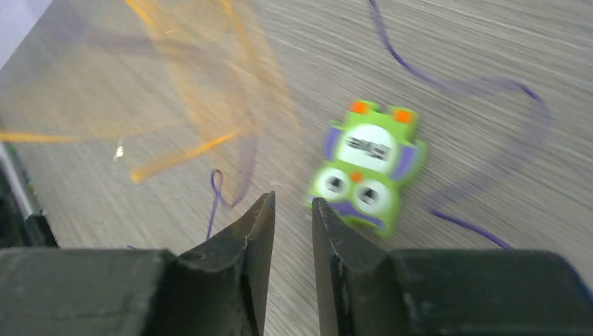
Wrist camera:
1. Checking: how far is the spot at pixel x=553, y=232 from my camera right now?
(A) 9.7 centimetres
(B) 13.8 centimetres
(B)
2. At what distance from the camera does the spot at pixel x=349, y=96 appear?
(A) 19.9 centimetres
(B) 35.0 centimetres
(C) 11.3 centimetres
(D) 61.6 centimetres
(A)
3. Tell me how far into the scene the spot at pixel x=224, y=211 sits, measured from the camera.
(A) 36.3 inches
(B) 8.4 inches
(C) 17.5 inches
(B)
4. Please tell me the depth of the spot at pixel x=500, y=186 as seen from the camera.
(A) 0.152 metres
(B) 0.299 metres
(A)
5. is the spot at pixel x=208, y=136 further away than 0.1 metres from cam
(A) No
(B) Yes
(B)
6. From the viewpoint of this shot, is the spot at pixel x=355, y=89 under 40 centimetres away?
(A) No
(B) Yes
(B)
